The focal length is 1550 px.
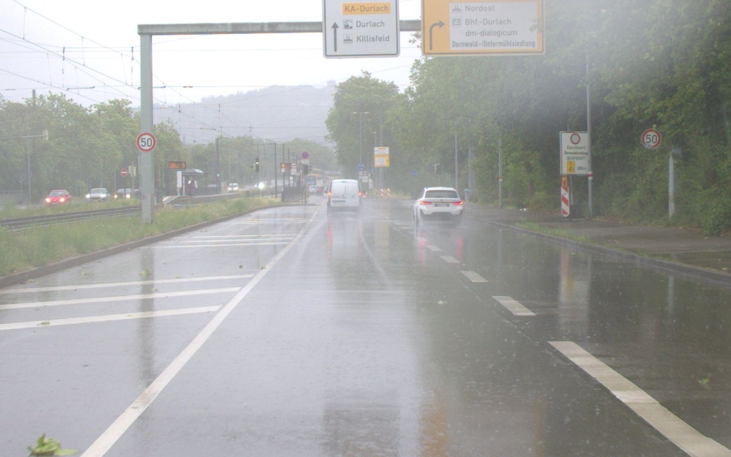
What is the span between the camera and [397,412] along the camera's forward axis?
151ft

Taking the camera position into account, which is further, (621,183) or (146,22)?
(621,183)

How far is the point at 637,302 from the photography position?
45.6 meters

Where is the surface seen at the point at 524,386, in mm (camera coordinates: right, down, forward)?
(4724, 4651, 46134)

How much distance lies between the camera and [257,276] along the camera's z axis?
4621 centimetres

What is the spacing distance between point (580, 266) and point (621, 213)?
2550mm

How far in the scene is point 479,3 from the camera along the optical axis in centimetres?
4568

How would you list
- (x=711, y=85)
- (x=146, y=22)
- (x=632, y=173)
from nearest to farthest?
(x=711, y=85) < (x=146, y=22) < (x=632, y=173)

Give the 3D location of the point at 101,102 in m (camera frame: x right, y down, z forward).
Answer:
(-7.78, -3.68, 45.81)

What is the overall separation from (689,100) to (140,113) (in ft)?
52.6

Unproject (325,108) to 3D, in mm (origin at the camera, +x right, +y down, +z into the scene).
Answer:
(-1179, -3542, 46015)

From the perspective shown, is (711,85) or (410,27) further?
(410,27)

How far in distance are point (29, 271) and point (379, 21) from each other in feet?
80.0

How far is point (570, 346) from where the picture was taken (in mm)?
56712

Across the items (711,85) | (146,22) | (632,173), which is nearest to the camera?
(711,85)

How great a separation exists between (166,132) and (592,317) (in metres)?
18.9

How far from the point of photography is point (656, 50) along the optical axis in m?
42.5

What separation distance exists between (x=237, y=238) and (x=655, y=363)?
1300cm

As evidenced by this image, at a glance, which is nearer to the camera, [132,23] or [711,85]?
[711,85]

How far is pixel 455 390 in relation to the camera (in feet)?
152

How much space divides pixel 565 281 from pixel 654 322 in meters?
3.04

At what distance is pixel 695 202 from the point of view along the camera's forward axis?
45.1 meters

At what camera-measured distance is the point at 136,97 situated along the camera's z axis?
45603 millimetres
